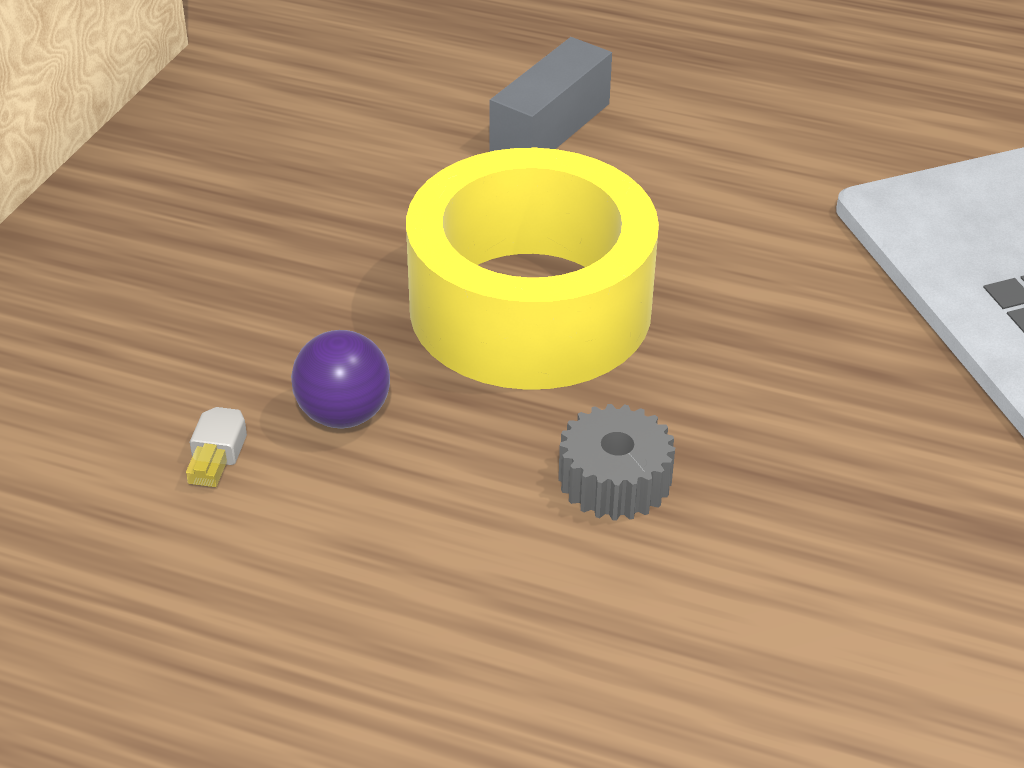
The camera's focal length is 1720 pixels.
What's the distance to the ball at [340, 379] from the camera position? Measured from the camera, the ball at [340, 379] is 67.6 cm away.
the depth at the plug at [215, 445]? The plug at [215, 445] lies at roughly 67.9 cm from the camera.
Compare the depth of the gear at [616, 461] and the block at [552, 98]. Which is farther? Between the gear at [616, 461] and the block at [552, 98], the greater distance from the camera belongs to the block.
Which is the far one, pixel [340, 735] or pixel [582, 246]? Between pixel [340, 735] and pixel [582, 246], the object deeper in the scene is pixel [582, 246].
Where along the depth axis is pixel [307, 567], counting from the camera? In camera coordinates, pixel [307, 567] has a depth of 64.8 cm.
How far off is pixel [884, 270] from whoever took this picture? Pixel [884, 270] has a depth from the camera of 77.8 cm.
